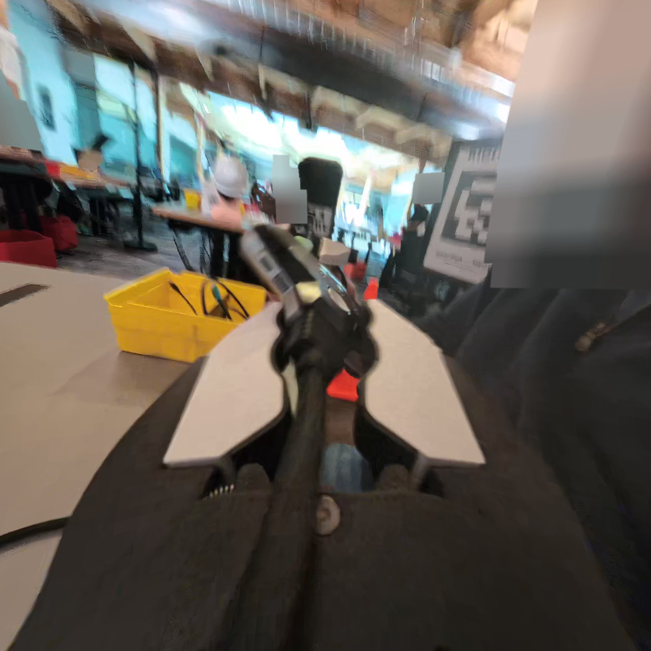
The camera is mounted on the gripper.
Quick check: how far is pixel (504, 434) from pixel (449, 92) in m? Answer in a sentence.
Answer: The distance separating pixel (504, 434) and pixel (449, 92) is roughly 4.77 meters.
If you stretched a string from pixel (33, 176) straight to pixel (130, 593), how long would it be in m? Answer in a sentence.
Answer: The distance of pixel (33, 176) from pixel (130, 593) is about 3.76 meters.
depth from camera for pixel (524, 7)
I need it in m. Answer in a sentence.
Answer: The distance from the camera to pixel (524, 7) is 2.72 meters.
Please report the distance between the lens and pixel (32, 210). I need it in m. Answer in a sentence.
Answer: The distance between the camera and pixel (32, 210) comes out to 2.52 meters.
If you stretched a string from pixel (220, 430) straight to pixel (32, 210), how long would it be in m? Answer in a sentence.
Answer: Going straight from pixel (220, 430) to pixel (32, 210) covers 3.79 meters.
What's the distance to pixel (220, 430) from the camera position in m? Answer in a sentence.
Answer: The distance between the lens and pixel (220, 430) is 0.07 meters.
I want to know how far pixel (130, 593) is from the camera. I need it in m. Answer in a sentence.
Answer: The estimated depth of pixel (130, 593) from the camera is 0.04 meters.
